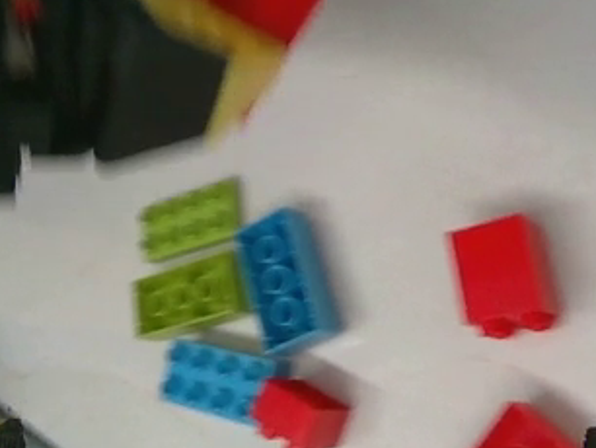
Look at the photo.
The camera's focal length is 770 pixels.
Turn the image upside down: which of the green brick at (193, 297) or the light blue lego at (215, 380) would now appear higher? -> the light blue lego
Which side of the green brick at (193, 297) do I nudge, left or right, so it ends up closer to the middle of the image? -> left
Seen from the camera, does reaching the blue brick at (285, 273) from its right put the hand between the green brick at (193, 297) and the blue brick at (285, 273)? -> no
